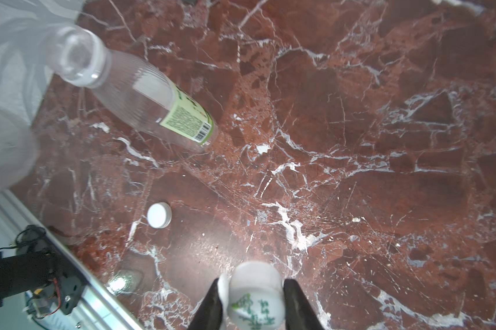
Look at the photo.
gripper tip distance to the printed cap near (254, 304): 0.6 in
